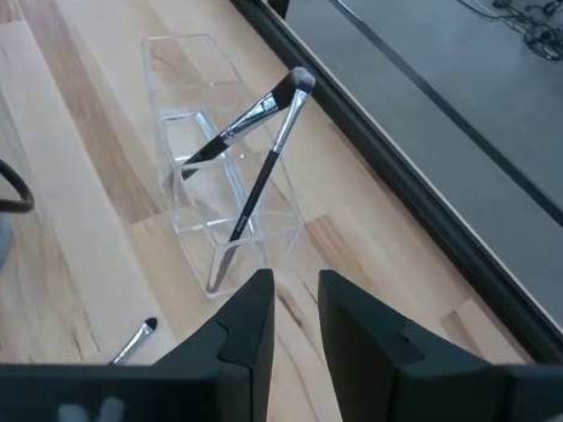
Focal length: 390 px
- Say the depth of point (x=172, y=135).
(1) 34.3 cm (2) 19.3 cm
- 1
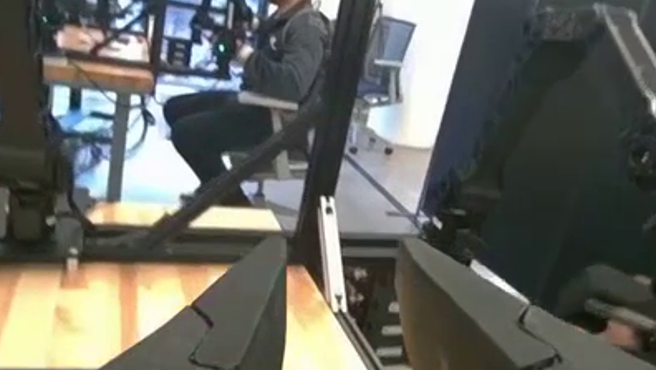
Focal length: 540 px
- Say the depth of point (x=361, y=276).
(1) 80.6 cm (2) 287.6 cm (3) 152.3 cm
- 1
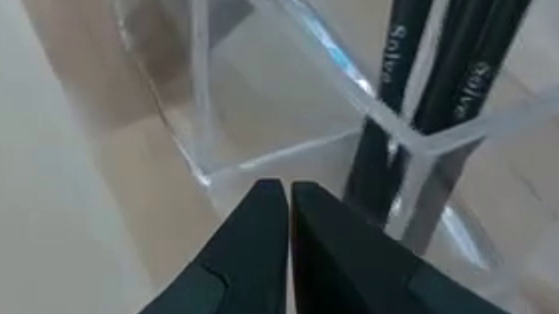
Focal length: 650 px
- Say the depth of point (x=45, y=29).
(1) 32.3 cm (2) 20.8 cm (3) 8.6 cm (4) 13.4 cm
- 2
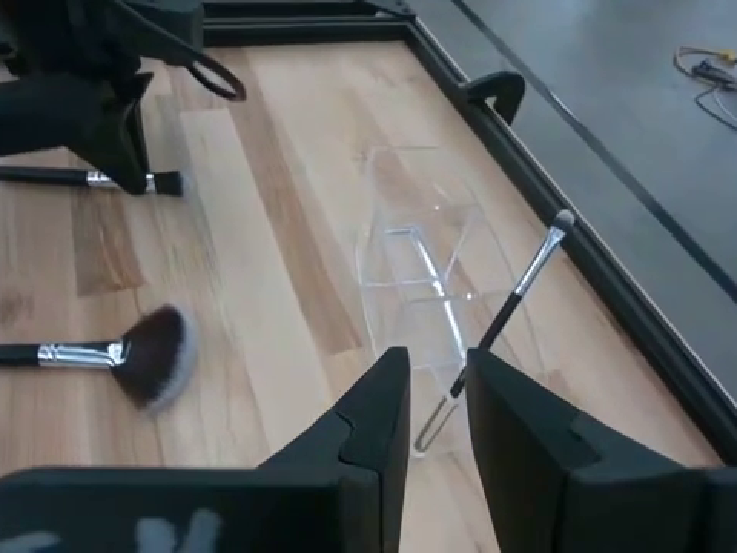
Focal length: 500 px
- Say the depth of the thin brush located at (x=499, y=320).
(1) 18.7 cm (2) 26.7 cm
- 2
